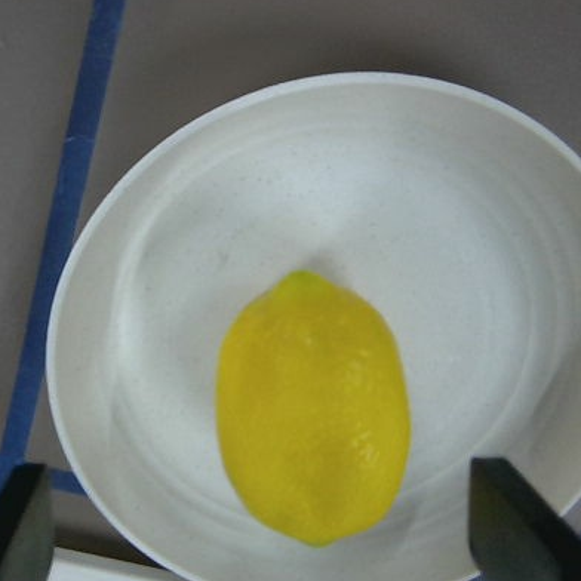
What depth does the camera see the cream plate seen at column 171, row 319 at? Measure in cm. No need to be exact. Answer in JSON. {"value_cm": 25}
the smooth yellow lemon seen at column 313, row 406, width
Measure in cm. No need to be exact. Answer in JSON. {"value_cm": 6}
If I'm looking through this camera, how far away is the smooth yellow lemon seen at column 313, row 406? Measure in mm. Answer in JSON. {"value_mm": 192}
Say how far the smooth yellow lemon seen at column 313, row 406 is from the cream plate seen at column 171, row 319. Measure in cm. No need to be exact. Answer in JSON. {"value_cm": 7}
